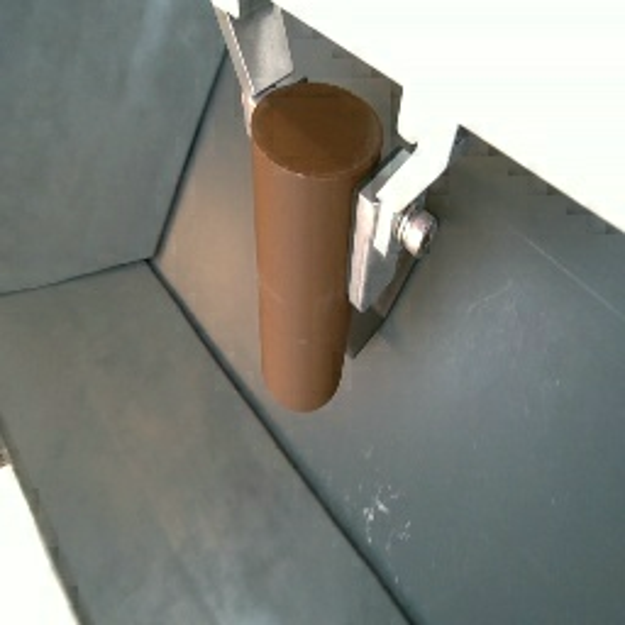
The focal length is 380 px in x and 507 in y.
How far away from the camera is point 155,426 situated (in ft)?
1.312

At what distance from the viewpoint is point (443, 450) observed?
318 mm

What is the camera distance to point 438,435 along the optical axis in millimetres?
319

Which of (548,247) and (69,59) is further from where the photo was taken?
(69,59)

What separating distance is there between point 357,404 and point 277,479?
100 millimetres

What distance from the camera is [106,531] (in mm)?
360

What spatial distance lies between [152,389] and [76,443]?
0.274 feet

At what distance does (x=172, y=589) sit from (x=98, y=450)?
13.3 centimetres

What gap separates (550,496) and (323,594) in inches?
7.72

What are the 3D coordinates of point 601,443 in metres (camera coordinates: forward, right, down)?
(0.263, 0.207, 0.069)

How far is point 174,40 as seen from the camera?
1.296 feet

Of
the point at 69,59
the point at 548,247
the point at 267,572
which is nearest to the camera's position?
the point at 548,247

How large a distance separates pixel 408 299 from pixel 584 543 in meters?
0.182

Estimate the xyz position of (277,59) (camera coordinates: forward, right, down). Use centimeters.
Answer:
(13.2, -1.0, -6.6)

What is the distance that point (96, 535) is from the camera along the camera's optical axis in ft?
1.177

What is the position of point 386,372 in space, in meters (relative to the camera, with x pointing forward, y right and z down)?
(0.339, 0.072, 0.040)

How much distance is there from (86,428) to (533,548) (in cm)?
42.2

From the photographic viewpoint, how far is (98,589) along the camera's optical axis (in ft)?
1.120

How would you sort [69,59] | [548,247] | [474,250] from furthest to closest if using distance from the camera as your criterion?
1. [69,59]
2. [474,250]
3. [548,247]

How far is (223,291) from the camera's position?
0.431 m

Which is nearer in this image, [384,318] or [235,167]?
[384,318]

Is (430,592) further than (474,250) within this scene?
Yes

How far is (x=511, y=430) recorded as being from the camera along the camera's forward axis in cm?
29.1
